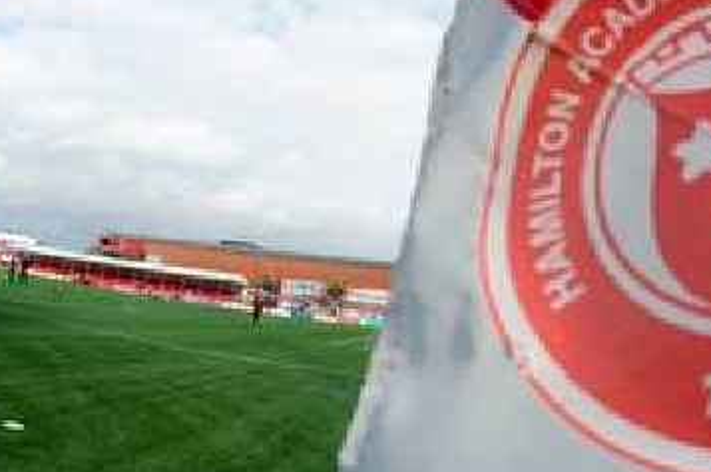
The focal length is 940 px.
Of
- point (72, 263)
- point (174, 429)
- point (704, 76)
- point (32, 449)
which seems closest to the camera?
point (704, 76)

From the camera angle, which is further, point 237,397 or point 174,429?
point 237,397

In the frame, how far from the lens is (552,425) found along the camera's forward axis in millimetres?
1565

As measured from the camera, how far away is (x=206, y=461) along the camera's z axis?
27.0 ft

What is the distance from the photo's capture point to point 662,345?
1550mm

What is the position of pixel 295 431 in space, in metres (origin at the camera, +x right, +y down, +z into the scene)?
(-0.64, 2.12, 10.41)

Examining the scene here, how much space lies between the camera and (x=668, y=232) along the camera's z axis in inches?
63.5

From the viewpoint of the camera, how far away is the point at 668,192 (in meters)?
1.63

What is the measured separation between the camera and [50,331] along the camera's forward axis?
1774cm

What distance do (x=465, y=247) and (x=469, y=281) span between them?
6 cm

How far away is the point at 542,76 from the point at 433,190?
0.29 meters

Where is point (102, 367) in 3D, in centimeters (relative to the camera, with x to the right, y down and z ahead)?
(-345, 181, 1342)

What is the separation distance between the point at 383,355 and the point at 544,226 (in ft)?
1.24

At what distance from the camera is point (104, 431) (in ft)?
29.0

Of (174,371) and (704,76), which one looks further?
(174,371)

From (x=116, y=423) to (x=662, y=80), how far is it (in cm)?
838

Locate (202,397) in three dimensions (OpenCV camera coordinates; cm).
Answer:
(-188, 200, 1196)

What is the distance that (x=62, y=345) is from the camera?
51.0 feet

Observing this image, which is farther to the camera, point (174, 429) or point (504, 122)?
point (174, 429)

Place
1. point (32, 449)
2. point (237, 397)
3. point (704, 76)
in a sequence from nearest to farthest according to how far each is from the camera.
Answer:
point (704, 76) → point (32, 449) → point (237, 397)

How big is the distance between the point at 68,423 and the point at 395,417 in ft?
25.9

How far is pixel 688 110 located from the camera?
5.39ft

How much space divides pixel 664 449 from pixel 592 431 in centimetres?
12
